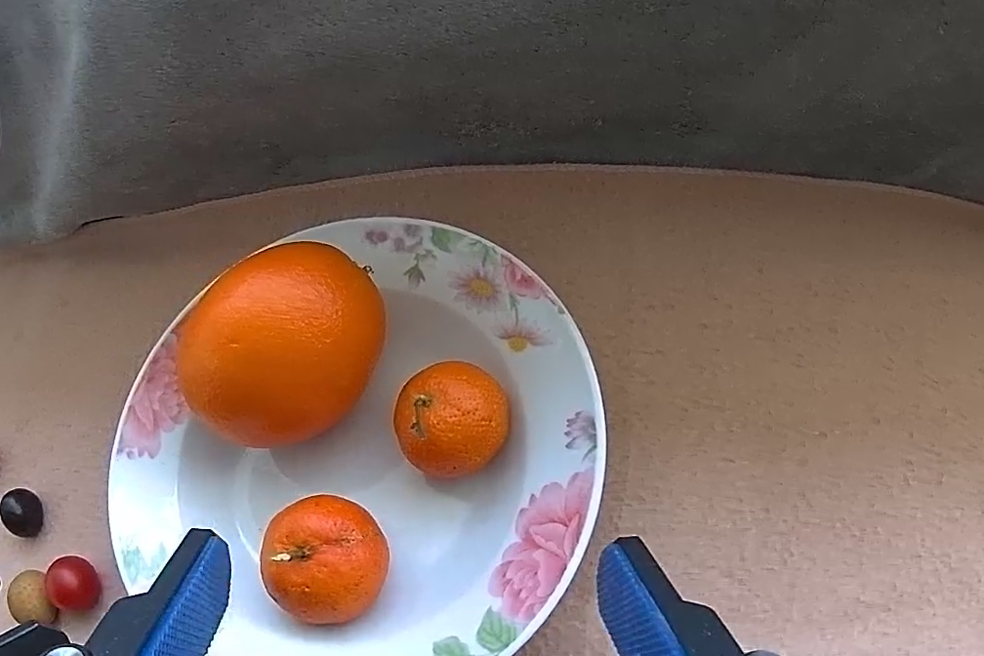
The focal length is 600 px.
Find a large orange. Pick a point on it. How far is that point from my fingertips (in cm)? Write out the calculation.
Where the fingertips would meet: pixel (414, 552), depth ≈ 12.9 cm
Large orange: pixel (283, 344), depth ≈ 17.9 cm
Ahead = object depth - fingertip depth = 17.9 - 12.9 = 5.0 cm
Right of the fingertips ≈ -3.9 cm
Down from the fingertips ≈ -4.9 cm
Distance = √(ahead² + right² + down²) = √(5.0² + (-3.9)² + (-4.9)²) = 8.0 cm
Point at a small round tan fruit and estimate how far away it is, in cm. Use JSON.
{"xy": [27, 590], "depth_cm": 21.8}
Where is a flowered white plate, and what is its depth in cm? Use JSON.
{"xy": [483, 551], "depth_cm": 18.2}
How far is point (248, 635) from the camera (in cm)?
18.4
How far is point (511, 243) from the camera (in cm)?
23.6
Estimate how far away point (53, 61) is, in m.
0.203
